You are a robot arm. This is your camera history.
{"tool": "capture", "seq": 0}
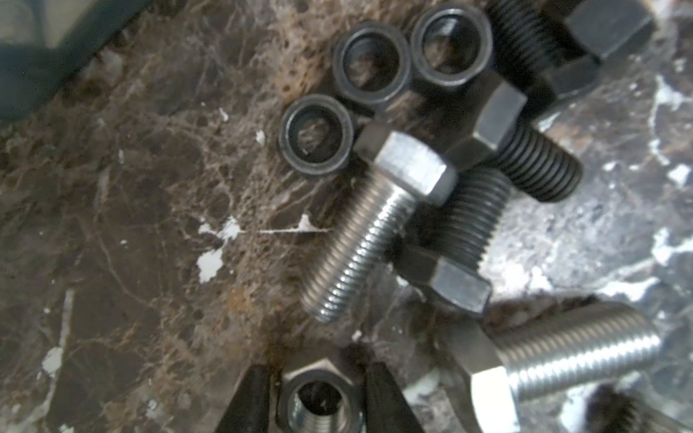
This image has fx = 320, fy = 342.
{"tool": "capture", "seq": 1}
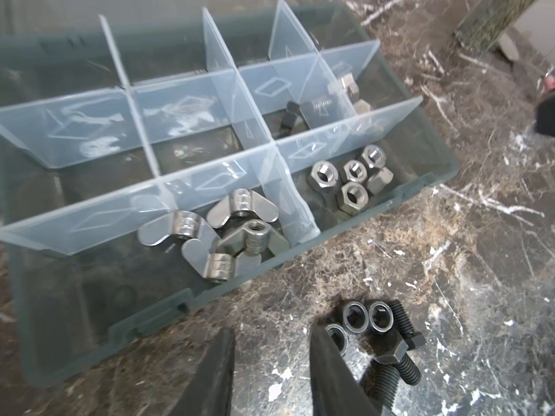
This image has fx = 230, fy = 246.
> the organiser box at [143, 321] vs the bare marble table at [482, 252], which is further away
The bare marble table.
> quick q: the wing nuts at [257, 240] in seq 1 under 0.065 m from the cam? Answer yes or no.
No.
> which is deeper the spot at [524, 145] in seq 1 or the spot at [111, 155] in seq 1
The spot at [524, 145] in seq 1.
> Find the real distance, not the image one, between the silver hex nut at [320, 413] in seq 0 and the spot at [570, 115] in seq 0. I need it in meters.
~0.109 m.
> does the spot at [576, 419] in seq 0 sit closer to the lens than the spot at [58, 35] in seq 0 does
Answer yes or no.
No.
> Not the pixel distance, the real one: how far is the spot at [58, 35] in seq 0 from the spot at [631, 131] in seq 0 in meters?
~0.160 m.
